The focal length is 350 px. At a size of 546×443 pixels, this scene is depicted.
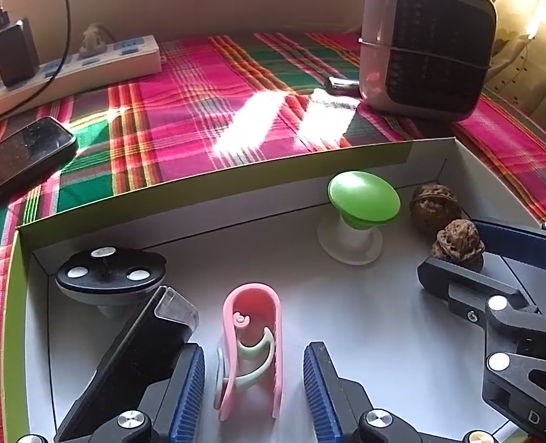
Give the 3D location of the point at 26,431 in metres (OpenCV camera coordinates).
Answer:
(-0.078, 0.064, 0.074)

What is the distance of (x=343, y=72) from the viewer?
0.346 m

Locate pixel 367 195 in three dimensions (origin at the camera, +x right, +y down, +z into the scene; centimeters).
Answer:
(4.1, -1.2, 14.9)

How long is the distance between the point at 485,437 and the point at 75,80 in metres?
0.383

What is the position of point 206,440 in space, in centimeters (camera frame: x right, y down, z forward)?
(-2.2, 7.5, 10.1)

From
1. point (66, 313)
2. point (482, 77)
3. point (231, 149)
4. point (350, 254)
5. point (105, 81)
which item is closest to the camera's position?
point (66, 313)

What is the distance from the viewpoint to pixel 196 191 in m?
0.148

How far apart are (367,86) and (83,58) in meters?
0.286

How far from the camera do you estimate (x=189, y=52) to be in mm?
369

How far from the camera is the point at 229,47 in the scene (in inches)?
15.26

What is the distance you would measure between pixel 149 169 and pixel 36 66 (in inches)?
9.50

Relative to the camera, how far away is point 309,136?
239 millimetres

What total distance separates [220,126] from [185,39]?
25.6cm

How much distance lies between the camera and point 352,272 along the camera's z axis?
0.158 meters

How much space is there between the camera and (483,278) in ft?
0.402

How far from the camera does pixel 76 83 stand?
28.6 cm

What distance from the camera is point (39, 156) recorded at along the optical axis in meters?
0.196

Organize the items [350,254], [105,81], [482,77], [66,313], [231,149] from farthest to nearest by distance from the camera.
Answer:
[105,81]
[482,77]
[231,149]
[350,254]
[66,313]

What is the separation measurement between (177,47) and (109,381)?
40.3 centimetres

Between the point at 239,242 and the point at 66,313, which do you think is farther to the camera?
the point at 239,242

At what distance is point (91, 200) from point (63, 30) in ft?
1.187

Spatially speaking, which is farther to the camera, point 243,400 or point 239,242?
point 239,242

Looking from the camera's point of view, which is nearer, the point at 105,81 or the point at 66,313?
the point at 66,313
